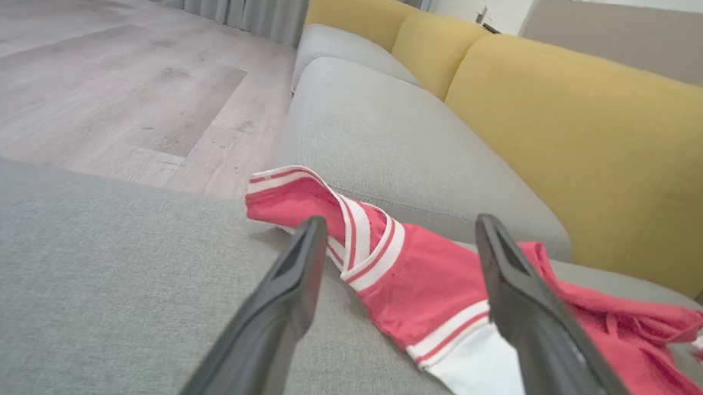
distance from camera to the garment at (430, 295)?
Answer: Around 28.1 centimeters.
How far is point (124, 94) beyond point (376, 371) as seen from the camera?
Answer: Around 119.7 centimeters.
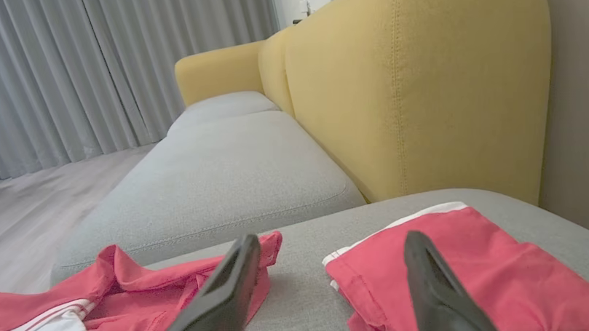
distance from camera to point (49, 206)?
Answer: Around 223.8 centimeters.
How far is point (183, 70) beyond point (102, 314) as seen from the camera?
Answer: Around 252.7 centimeters.
